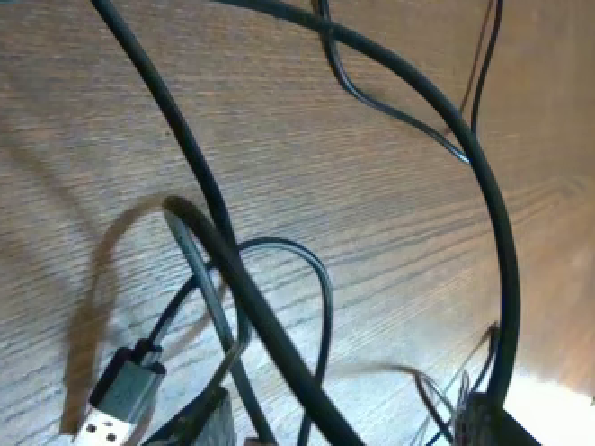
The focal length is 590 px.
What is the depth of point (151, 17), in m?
0.162
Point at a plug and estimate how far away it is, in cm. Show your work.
Position in the image: (124, 392)
Edge pixels: (96, 383), (143, 412)
Size in pixels = sqrt((143 - 96)^2 + (412 - 383)^2) = 55 px
True size ≈ 1.6 cm
Depth = focal length * true size / size in pixels = 590 * 1.6 / 55 = 17.2 cm
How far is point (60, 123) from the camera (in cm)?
14.6
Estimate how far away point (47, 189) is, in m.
0.147
